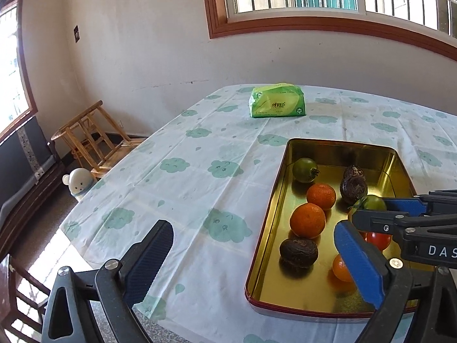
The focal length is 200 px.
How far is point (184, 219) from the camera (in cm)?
25.4
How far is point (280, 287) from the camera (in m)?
0.172
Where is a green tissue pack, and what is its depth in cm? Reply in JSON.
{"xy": [277, 100], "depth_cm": 45.4}
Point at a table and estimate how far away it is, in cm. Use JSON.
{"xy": [197, 191], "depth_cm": 29.5}
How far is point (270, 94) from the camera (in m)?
0.453
